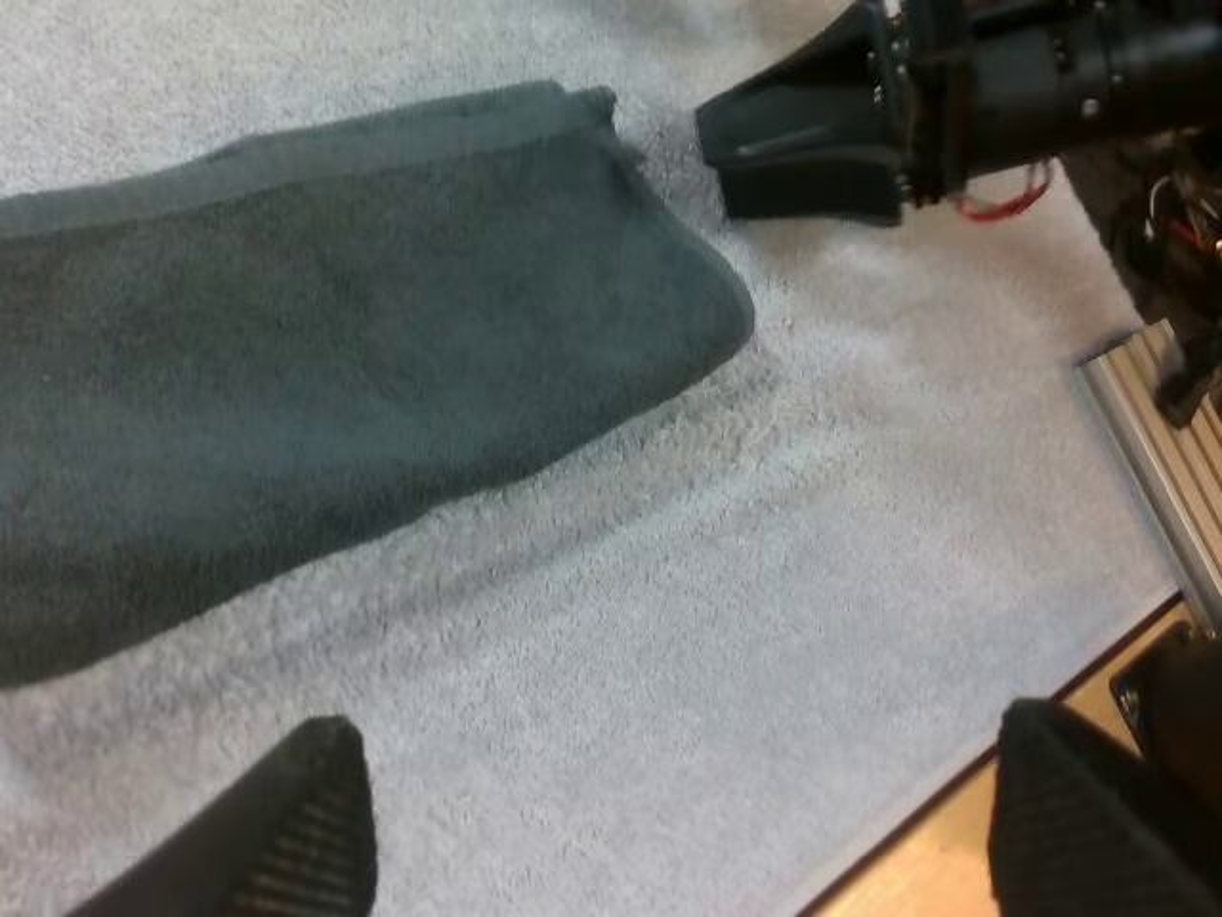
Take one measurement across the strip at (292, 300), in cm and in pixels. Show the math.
True span ≈ 13.7 cm
Edge pixels: (227, 146), (391, 529)
Span in the image = √((391 - 227)² + (529 - 146)²) = 417 px
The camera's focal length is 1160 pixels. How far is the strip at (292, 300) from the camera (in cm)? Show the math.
Depth = focal length × true span / span in the image = 1160 × 13.7 / 417 = 38.1 cm
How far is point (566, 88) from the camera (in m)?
0.473
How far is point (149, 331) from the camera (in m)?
0.352
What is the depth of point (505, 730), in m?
0.374
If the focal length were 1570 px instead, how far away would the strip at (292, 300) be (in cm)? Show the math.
Depth = focal length × true span / span in the image = 1570 × 13.7 / 417 = 51.6 cm
